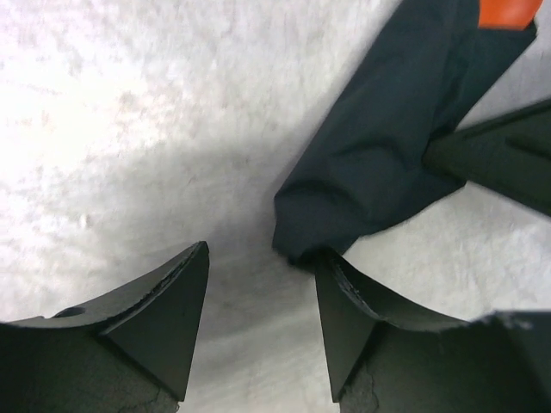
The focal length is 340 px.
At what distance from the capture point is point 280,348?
0.173 m

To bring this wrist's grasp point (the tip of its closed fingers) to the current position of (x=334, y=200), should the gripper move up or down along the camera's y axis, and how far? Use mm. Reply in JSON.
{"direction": "up", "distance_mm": 21}

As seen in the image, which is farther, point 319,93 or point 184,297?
point 319,93

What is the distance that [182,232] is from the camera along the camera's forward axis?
14.9cm

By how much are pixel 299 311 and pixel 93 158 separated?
0.387ft

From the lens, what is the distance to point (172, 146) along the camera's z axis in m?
0.143

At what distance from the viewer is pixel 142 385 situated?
76 millimetres

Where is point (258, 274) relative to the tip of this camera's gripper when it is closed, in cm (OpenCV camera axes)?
(-0.2, 1.4, 1.4)

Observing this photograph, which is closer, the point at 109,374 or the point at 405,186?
the point at 109,374

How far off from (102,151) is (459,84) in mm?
162

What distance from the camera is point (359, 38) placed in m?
0.159

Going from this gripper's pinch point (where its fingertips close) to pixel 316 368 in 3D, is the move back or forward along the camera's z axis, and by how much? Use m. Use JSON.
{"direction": "forward", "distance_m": 0.033}

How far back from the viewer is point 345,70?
159mm

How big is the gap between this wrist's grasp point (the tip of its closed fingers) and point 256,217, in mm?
17

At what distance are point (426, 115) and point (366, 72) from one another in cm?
3.5

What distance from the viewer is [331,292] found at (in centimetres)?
10.8

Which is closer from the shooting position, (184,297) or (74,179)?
(184,297)

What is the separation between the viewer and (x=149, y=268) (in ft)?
0.485

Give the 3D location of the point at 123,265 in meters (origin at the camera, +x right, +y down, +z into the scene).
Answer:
(-0.064, 0.024, 0.145)

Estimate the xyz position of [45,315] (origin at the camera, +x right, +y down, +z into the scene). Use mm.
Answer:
(-95, 44, 139)

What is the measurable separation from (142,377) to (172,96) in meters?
0.107

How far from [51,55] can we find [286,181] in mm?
103

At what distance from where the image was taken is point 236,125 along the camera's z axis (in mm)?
149

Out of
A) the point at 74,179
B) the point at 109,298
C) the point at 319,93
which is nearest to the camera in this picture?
the point at 109,298

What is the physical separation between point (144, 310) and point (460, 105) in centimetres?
16.5

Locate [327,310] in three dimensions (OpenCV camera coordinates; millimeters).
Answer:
(19, 35, 118)

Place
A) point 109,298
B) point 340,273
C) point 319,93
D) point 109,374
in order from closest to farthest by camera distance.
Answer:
point 109,374 < point 109,298 < point 340,273 < point 319,93
